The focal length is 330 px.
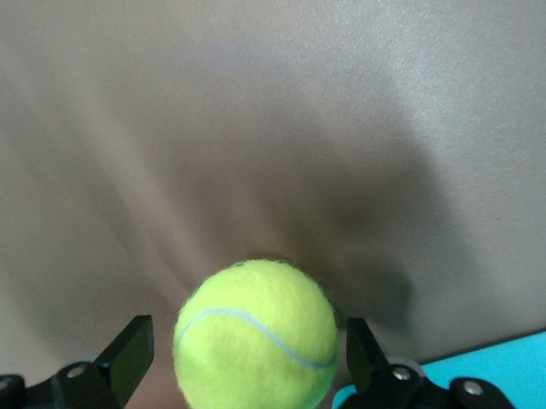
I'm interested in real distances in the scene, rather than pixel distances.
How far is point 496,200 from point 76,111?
0.193 m

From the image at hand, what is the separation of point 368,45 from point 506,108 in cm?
5.7

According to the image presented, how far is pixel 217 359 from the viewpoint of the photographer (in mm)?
117

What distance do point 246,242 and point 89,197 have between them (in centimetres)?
8.7

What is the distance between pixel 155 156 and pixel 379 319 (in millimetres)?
132

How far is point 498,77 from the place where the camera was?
12.1 centimetres

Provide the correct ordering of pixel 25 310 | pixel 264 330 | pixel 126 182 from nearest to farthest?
pixel 264 330, pixel 126 182, pixel 25 310

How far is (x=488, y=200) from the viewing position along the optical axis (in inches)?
5.26

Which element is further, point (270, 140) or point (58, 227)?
point (58, 227)

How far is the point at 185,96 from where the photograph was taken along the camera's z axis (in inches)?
5.76

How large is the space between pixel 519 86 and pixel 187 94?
0.431ft

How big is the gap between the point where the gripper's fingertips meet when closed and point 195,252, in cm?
4.7

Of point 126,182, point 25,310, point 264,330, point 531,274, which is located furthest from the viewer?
point 25,310

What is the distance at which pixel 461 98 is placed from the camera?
0.125 m

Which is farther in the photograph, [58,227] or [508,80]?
[58,227]

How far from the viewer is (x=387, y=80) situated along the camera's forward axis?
0.129 metres

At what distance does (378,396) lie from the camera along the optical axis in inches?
3.66

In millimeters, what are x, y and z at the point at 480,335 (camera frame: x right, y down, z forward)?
(94, 59, 150)

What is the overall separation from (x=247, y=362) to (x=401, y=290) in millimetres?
79

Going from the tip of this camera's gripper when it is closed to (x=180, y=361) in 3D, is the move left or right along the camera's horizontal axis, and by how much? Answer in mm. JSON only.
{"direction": "left", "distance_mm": 26}

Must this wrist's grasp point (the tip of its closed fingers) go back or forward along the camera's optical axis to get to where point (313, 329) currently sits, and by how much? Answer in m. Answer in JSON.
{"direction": "back", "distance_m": 0.041}

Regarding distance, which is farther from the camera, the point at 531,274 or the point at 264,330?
the point at 531,274

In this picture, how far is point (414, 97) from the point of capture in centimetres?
12.8

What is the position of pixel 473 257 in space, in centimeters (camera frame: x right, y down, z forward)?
(8.5, 2.2, 14.1)

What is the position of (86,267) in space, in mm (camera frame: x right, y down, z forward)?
(-106, 35, 185)

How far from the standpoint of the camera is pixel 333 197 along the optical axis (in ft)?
0.479

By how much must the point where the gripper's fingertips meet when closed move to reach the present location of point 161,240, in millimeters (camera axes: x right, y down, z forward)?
(-48, -42, 6)
